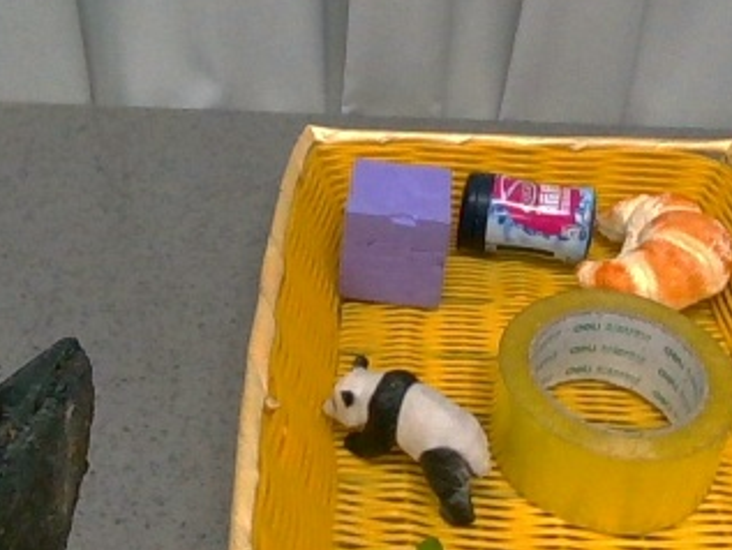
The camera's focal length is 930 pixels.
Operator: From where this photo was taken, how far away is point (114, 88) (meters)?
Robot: about 0.727 meters
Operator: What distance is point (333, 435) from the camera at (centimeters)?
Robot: about 44.8 centimeters
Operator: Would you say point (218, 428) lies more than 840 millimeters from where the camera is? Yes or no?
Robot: no
